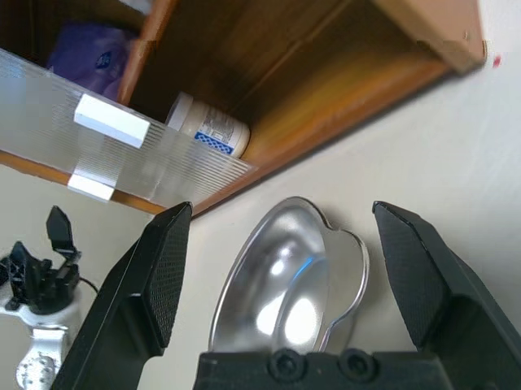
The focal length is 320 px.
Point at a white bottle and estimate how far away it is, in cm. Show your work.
Position in the image: (190, 117)
Edges: (171, 107), (247, 143)
Size in pixels = √((247 − 171)² + (143 − 107)²) = 84 px
True size ≈ 10.0 cm
Distance = focal length × true size / size in pixels = 320 × 10.0 / 84 = 38.1 cm
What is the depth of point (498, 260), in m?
0.134
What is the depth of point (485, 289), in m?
0.068
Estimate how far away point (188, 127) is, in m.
0.378
